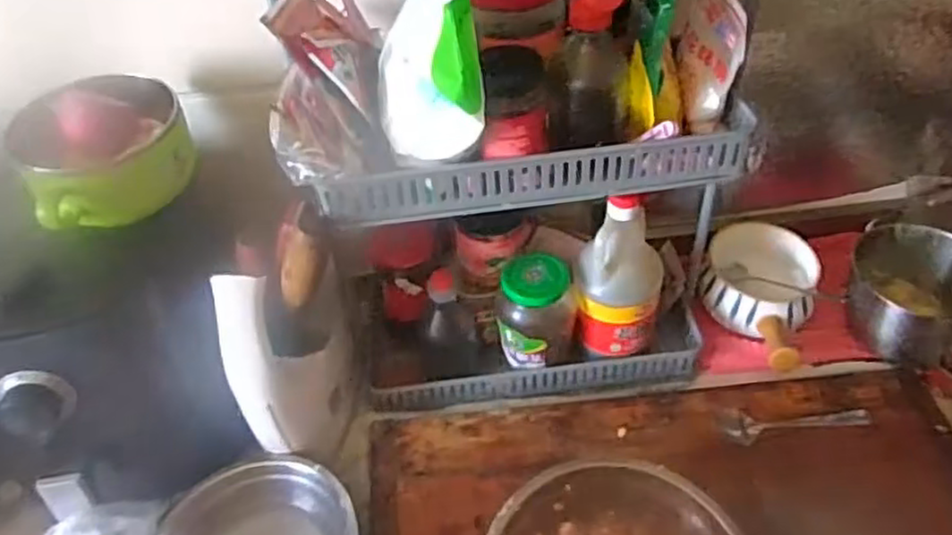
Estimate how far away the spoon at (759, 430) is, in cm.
66.8
